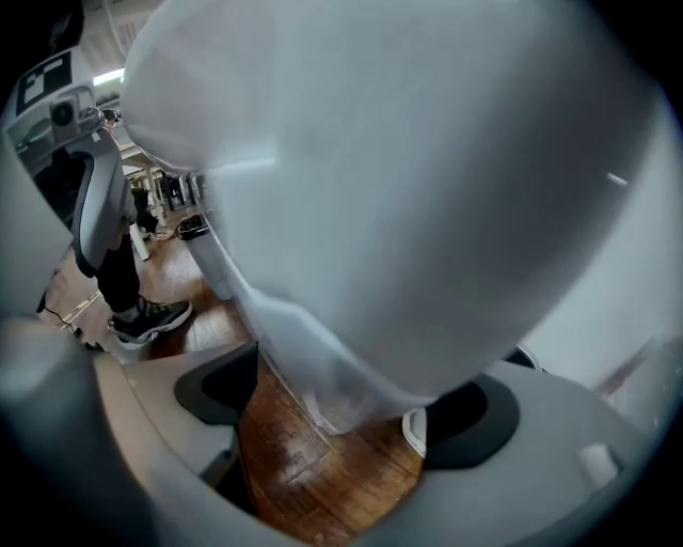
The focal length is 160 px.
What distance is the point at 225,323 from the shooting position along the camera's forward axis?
1.337 ft

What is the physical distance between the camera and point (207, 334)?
375 mm
